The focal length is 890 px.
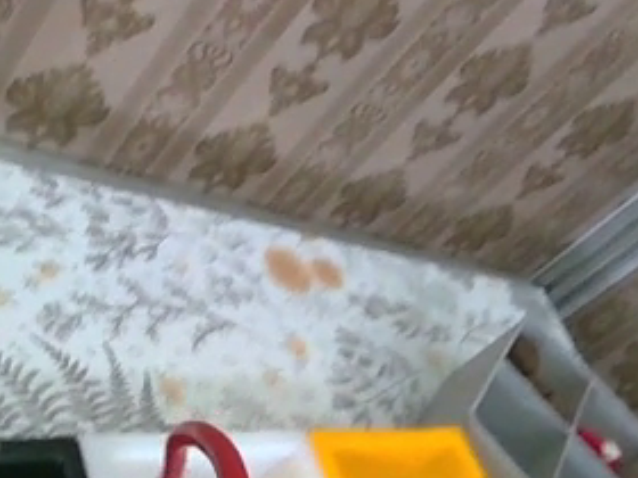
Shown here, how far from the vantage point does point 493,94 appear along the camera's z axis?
0.68 meters

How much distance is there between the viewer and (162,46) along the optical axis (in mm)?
535

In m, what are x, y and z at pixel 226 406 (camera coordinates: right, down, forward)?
(-0.054, 0.096, 0.510)

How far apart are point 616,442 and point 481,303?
182 mm

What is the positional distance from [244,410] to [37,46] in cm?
24.5

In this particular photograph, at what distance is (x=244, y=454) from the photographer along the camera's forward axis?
0.39 metres

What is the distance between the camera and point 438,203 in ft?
2.52

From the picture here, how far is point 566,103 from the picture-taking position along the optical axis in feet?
2.33

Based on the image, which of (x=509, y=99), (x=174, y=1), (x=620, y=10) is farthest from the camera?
(x=509, y=99)

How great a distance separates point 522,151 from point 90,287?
0.40m

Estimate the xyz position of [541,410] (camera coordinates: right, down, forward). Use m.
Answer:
(0.137, 0.107, 0.574)

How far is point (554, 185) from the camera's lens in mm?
804

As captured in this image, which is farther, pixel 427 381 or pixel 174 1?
pixel 427 381

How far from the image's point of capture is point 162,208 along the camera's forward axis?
58.3 centimetres

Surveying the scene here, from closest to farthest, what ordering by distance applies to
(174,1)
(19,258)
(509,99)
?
(19,258) → (174,1) → (509,99)

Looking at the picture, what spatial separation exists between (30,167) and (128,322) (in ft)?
0.39

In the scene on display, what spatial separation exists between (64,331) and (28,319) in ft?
0.07

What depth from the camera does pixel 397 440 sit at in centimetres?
46.3

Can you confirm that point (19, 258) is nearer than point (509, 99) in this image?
Yes

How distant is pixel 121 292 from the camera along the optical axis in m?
0.51

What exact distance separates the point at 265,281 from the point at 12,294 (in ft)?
0.64

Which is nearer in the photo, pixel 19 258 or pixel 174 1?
pixel 19 258

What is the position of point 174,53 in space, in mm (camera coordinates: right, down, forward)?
(-91, -115, 543)
